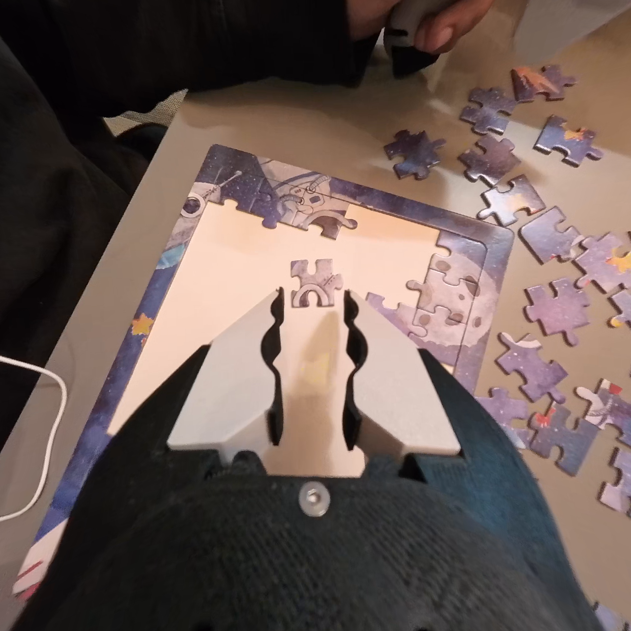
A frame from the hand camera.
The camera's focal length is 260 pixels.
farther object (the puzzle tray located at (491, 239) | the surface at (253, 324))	The puzzle tray located at (491, 239).
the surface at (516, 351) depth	15.9 centimeters.
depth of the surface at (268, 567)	4.2 centimeters.
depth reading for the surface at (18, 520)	15.7 centimeters.
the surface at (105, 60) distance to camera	19.7 centimeters.
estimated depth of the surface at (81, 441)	16.2 centimeters.
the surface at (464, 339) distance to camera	16.2 centimeters.
